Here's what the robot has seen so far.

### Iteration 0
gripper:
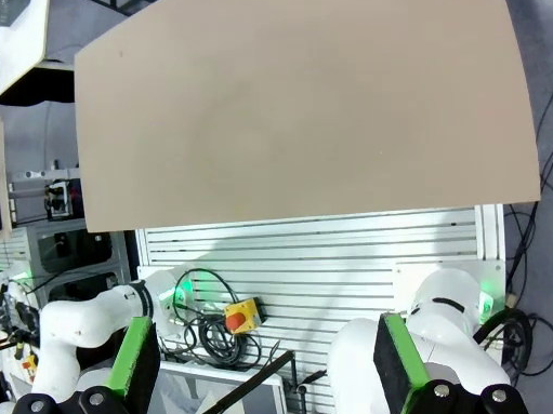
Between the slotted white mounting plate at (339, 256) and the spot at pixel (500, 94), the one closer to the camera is the spot at pixel (500, 94).
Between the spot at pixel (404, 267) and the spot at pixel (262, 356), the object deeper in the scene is the spot at pixel (262, 356).

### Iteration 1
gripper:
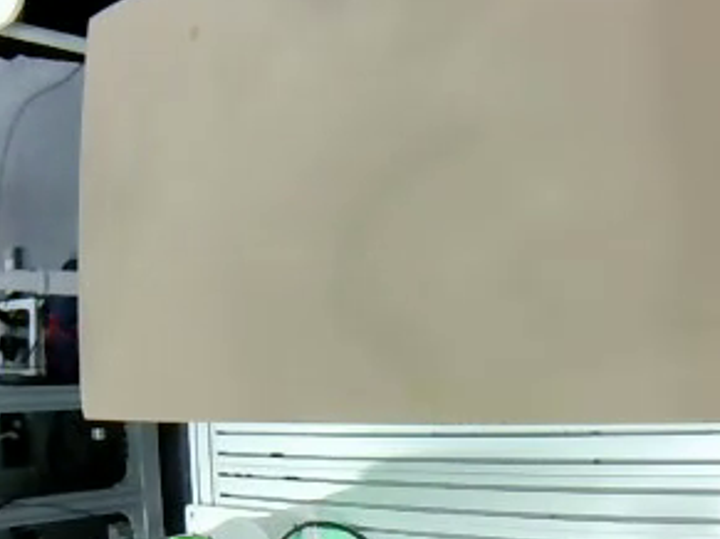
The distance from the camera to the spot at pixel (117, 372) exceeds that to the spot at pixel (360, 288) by 26.1 centimeters.
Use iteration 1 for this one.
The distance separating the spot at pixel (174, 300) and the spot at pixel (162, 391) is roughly 11.8 centimeters.
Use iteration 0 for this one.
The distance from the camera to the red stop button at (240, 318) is 94.8 centimeters.
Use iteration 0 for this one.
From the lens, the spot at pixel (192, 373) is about 106.7 centimeters away.
